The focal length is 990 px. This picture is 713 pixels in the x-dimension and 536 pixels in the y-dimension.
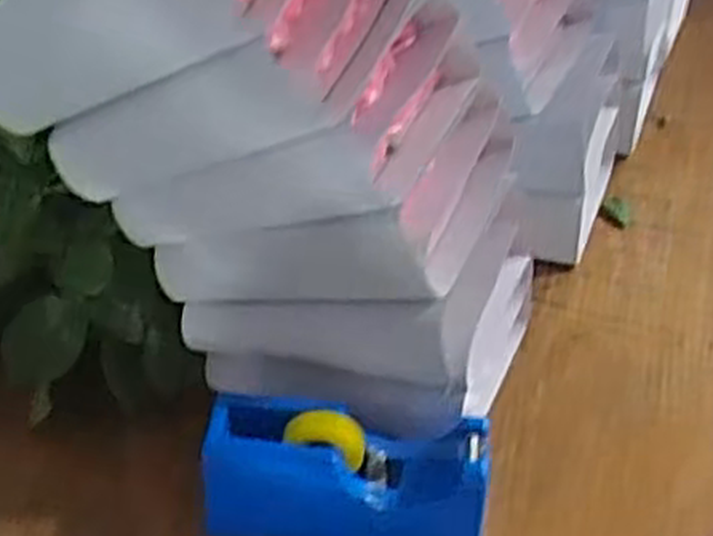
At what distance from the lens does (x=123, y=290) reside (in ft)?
2.355

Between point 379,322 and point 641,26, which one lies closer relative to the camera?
point 379,322

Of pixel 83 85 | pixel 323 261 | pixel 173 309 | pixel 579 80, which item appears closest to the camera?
pixel 83 85

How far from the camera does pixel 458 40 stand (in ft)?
2.360

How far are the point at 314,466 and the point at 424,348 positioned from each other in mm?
113

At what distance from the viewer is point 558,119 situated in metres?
0.867

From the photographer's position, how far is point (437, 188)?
2.177 ft

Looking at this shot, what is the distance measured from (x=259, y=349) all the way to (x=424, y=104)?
0.213m

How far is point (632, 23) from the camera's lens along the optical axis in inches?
37.83

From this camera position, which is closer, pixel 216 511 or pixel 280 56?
pixel 280 56

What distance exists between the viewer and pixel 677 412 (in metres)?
0.805

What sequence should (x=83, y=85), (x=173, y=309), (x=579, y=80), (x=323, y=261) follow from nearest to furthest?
(x=83, y=85) → (x=323, y=261) → (x=173, y=309) → (x=579, y=80)

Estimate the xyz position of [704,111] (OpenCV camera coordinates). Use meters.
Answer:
(0.360, -0.160, 1.112)

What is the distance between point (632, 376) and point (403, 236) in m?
0.296

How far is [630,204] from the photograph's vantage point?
39.33 inches

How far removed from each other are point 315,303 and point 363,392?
83 mm

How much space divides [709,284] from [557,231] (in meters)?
0.145

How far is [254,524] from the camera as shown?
0.685 m

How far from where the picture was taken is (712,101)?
1.121m

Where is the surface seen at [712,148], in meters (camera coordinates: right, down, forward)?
(0.355, -0.117, 1.068)

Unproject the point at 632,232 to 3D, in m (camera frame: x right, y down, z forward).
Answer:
(0.254, -0.030, 0.967)

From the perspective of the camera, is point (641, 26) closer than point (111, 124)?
No

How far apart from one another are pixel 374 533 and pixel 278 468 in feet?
0.271
